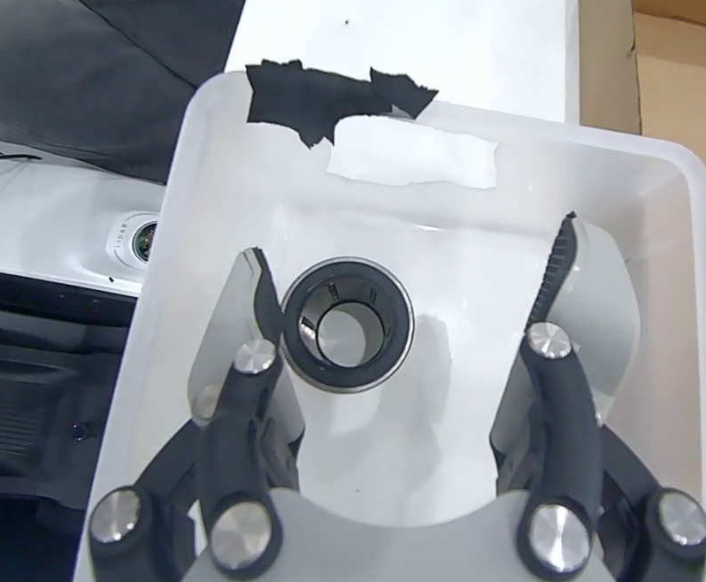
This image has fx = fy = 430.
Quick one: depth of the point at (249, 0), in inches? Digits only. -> 10.7
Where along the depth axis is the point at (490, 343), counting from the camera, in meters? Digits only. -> 0.231
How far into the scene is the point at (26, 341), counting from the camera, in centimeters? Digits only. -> 61.3
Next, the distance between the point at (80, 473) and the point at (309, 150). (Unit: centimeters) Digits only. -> 55.0
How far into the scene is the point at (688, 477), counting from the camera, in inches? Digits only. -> 5.2
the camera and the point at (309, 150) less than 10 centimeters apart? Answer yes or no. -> no
